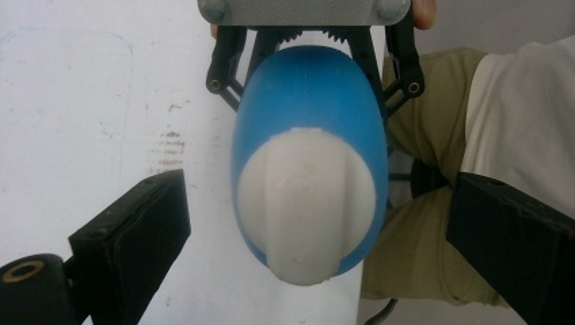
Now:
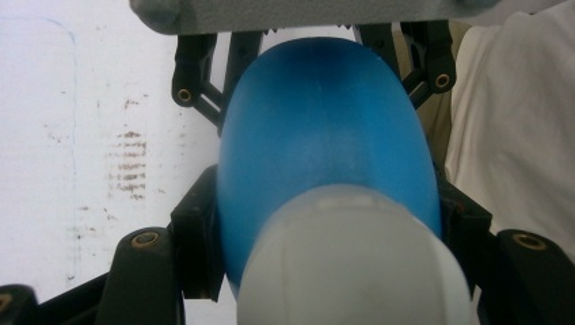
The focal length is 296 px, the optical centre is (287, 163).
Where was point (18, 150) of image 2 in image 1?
[76, 143]
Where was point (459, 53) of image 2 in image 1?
[474, 77]
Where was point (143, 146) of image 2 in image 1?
[181, 145]
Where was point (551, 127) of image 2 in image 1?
[560, 149]
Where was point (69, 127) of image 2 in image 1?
[121, 125]
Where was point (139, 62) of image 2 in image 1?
[184, 73]
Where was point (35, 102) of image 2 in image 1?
[95, 102]
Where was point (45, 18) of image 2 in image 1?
[111, 33]
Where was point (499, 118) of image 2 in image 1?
[511, 139]
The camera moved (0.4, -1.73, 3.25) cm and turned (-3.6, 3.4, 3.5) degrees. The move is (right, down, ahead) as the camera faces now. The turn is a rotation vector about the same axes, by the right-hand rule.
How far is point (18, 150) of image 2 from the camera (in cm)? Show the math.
Same point in image 1: (76, 143)
Lens distortion: small
Corrected for the turn = (76, 143) rotated by (3.6, -3.4, -3.5) degrees = (46, 137)
Parallax in x = 46 - 18 = 28 px
Pixels from centre = 46 - 287 = -241 px
Depth = (focal length * move right - pixels from centre * move ahead) / parallax = (296 * 0.4 - (-241) * 3.25) / 28 = (118.4 - (-783.25)) / 28 = 901.65 / 28 = 32.2 cm
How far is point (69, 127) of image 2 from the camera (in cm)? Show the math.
Same point in image 1: (121, 125)
Lens distortion: small
Corrected for the turn = (121, 125) rotated by (3.6, -3.4, -3.5) degrees = (93, 115)
Parallax in x = 93 - 69 = 24 px
Pixels from centre = 93 - 287 = -194 px
Depth = (focal length * move right - pixels from centre * move ahead) / parallax = (296 * 0.4 - (-194) * 3.25) / 24 = (118.4 - (-630.5)) / 24 = 748.9 / 24 = 31.2 cm
